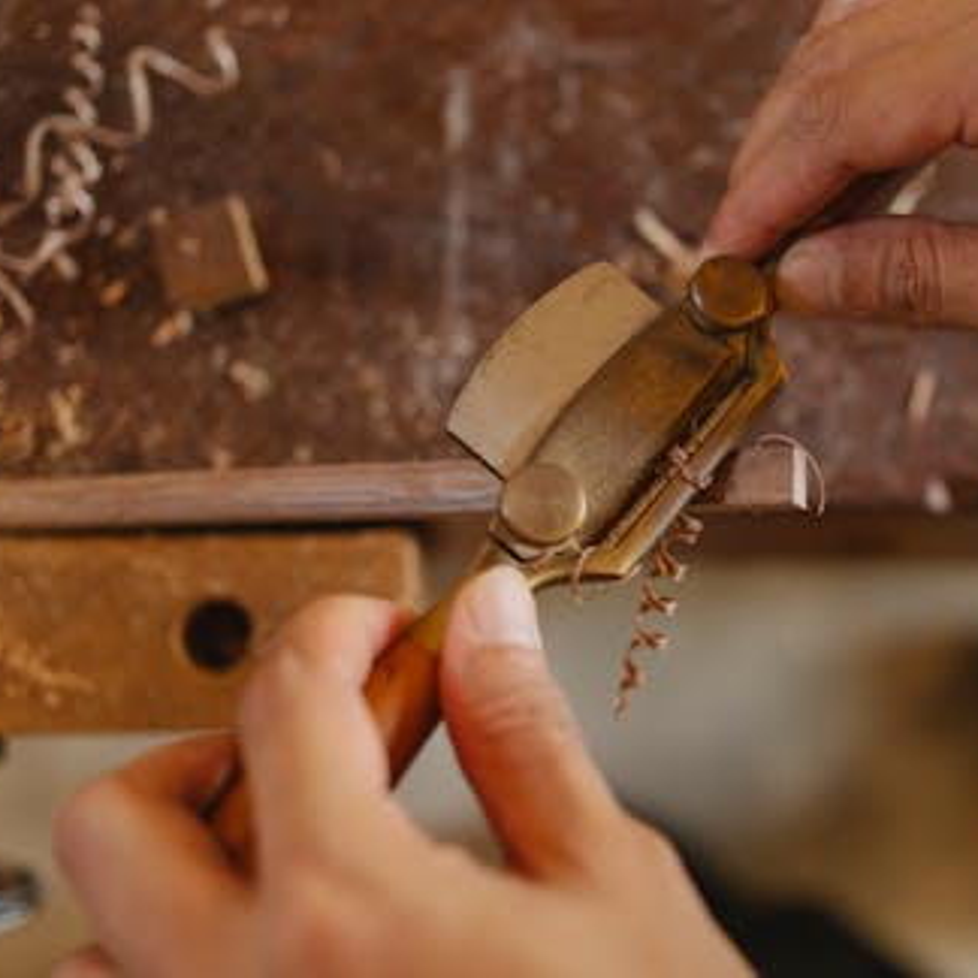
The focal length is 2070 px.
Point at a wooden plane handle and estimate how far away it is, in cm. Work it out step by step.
Location: (387, 707)
Edges: (221, 843), (454, 596)
Apparent span = √((454 - 221)² + (843 - 596)²) = 340 px
Real span ≈ 6.2 cm
Distance from the camera = focal length × real span / apparent span = 2070 × 6.2 / 340 = 37.7 cm
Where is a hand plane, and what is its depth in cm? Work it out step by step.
Location: (581, 451)
Edges: (242, 861), (744, 264)
Apparent span = √((744 - 242)² + (861 - 264)²) = 780 px
Real span ≈ 16.1 cm
Distance from the camera = focal length × real span / apparent span = 2070 × 16.1 / 780 = 42.7 cm
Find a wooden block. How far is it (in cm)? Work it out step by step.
Location: (209, 258)
Edges: (185, 209), (233, 303)
Apparent span = √((233 - 185)² + (303 - 209)²) = 106 px
Real span ≈ 2.6 cm
Distance from the camera = focal length × real span / apparent span = 2070 × 2.6 / 106 = 50.8 cm
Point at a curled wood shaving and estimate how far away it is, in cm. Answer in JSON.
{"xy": [46, 206], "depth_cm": 51.8}
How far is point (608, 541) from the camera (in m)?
0.42
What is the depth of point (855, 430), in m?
0.52
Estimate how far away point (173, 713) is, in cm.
49.5
